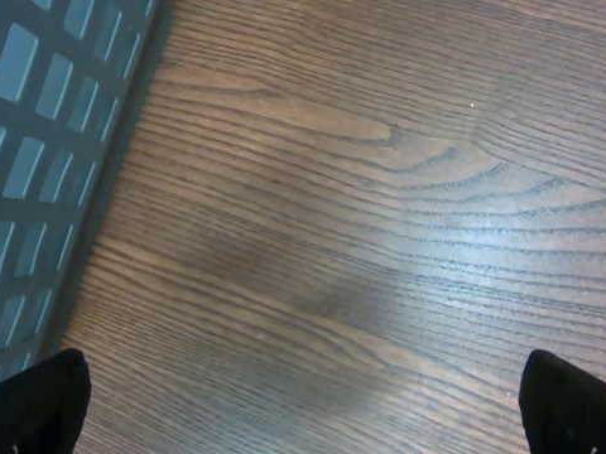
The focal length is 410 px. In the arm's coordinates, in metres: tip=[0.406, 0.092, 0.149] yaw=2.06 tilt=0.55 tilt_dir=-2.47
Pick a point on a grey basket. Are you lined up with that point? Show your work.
Grey basket: at (23, 71)
Going straight down, the gripper lands at: (324, 304)
Gap right in the image ≈ -0.104 m
Gap up in the image ≈ 0.093 m
Image right, in the arm's axes = (cos(yaw), sin(yaw)) = (cos(2.06), sin(2.06)) = (-0.470, 0.883)
Image up, in the arm's axes = (-sin(yaw), cos(yaw)) = (-0.883, -0.470)
Move = gap right × image right + gap up × image up = -0.104 × (-0.470, 0.883) + 0.093 × (-0.883, -0.470) = (-0.033, -0.136) m
Target = tip + move = (0.406, 0.092) + (-0.033, -0.136) = (0.373, -0.044) m
Distance to move = √((-0.033)² + (-0.136)²) = 0.140 m
Lined up (within 0.02 m)? 0.140 ≥ 0.02, so no
